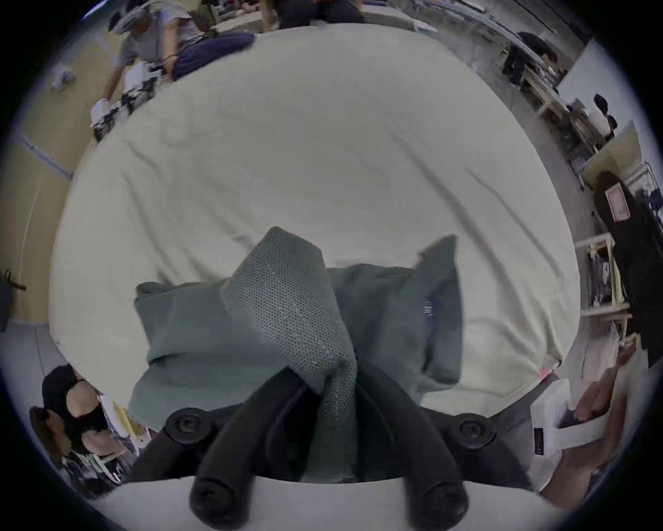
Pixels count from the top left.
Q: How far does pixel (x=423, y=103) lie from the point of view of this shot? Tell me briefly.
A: From the lens, pixel (x=423, y=103) is about 22.4 cm away.
